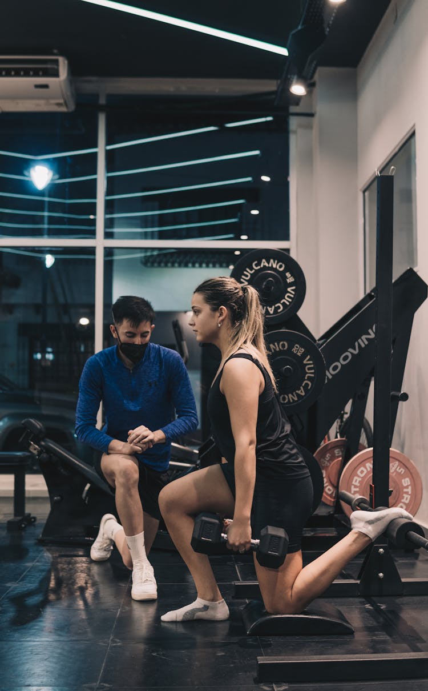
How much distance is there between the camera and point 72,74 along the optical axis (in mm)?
6105

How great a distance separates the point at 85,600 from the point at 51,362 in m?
3.70

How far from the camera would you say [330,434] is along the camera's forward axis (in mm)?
5844

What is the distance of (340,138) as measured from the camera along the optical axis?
6012mm

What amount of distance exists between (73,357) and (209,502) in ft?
13.4

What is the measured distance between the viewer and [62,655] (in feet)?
7.02

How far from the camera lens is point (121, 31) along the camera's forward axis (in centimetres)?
530

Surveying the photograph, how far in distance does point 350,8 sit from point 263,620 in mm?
4491

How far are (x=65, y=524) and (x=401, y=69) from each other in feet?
12.5

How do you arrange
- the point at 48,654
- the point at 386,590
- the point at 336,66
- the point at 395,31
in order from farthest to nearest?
the point at 336,66
the point at 395,31
the point at 386,590
the point at 48,654

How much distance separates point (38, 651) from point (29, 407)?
4.21 m

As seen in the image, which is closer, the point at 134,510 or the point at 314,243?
the point at 134,510

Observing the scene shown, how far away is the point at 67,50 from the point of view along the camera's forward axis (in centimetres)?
560

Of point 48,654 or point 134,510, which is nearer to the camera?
point 48,654

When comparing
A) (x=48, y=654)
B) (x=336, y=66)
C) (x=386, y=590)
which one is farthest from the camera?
(x=336, y=66)

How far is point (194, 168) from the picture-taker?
6.41 metres

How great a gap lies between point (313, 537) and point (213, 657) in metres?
1.67

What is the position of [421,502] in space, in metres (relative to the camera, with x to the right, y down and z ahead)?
(1.29, 0.98, 4.12)

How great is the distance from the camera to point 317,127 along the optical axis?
6.08m

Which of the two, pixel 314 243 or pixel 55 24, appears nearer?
pixel 55 24

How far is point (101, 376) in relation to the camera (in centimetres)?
316

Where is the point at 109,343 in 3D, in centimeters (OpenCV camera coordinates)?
(-99, -2, 625)

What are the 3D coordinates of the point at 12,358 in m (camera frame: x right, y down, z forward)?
(-1.90, 0.13, 6.20)
